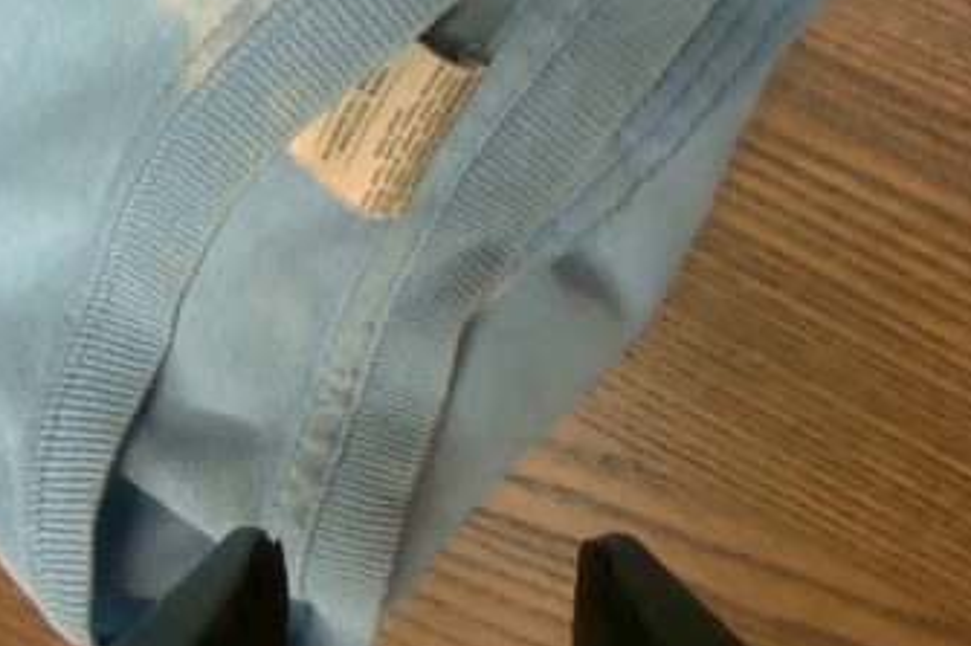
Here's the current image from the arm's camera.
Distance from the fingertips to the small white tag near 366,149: 6.9 centimeters.
